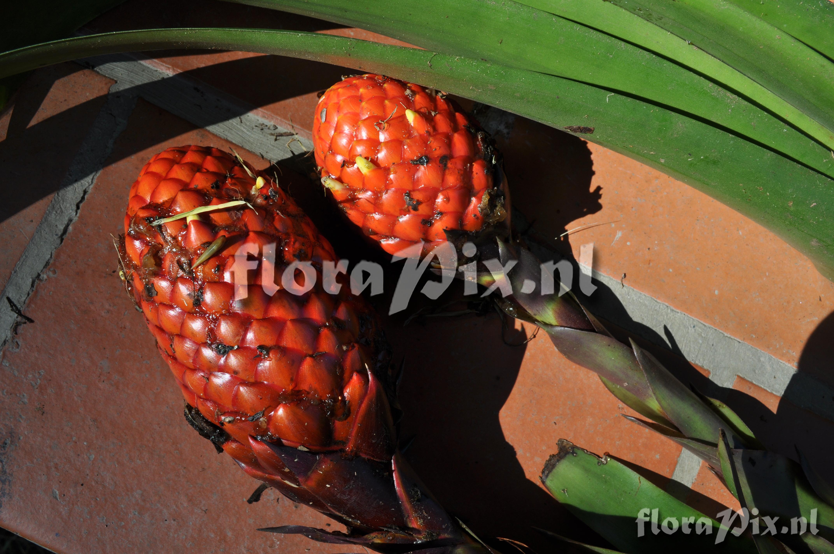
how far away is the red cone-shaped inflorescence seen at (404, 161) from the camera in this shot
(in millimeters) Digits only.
224
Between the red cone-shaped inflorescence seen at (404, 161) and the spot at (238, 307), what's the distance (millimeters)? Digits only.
77
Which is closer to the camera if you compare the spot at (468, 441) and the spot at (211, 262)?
spot at (211, 262)
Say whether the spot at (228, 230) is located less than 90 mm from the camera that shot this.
No.
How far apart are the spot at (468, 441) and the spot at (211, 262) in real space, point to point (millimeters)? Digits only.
142
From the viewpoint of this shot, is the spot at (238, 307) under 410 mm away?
Yes.
